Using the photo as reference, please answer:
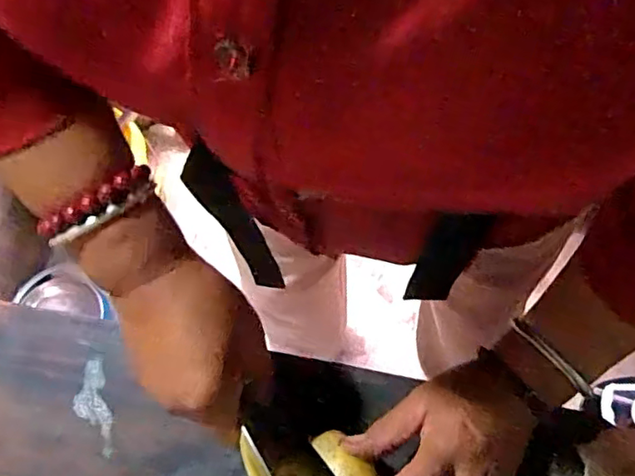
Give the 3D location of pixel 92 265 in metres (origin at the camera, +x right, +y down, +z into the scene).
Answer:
(-0.124, 0.017, 0.327)

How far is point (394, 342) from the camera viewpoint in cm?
121.5

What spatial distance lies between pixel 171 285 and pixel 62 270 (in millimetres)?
1060

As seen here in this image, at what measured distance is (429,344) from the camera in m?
1.028

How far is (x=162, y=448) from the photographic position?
42.9 cm

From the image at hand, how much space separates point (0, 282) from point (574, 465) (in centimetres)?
121.8

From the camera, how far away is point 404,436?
1.181ft

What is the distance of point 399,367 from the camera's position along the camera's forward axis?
118.8 centimetres

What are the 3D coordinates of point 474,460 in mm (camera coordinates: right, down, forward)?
(92, 130, 328)

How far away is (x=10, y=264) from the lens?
4.212ft

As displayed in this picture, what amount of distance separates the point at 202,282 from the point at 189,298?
0.47 inches

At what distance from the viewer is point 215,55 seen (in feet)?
0.564

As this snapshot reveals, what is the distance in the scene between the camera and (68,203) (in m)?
0.303

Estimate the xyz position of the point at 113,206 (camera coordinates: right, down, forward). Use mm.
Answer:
(-105, -15, 309)

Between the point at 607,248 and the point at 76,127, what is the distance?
297mm

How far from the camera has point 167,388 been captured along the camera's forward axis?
0.341 m
